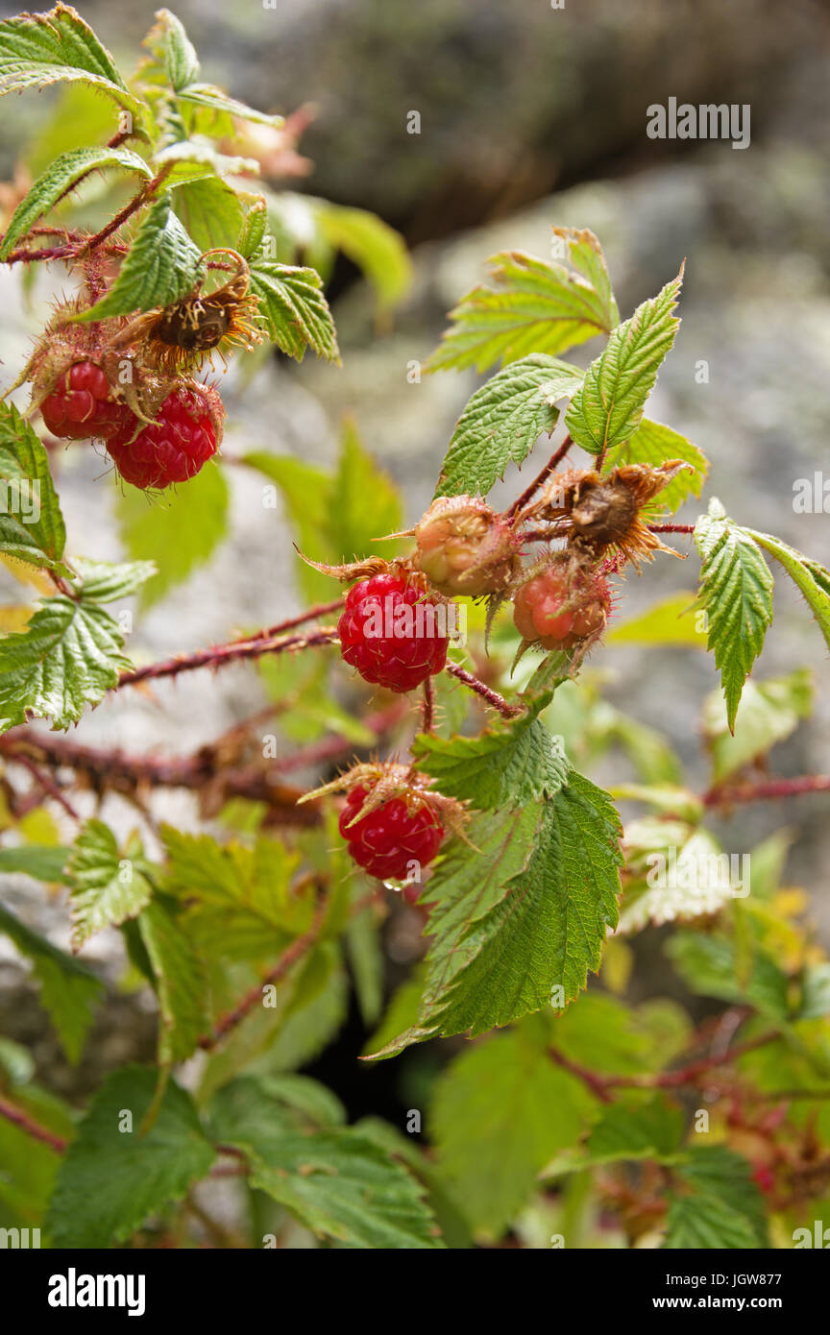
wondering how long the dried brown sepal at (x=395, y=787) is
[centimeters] 2.0 cm
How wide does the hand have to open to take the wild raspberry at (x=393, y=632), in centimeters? 1.3 cm
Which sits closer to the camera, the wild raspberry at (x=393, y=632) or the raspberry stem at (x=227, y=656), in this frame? The wild raspberry
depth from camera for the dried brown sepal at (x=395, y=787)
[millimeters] 170 mm
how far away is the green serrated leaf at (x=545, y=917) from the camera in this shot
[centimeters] 16.8 cm
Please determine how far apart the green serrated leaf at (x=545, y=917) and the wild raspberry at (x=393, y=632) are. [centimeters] 3.9 cm
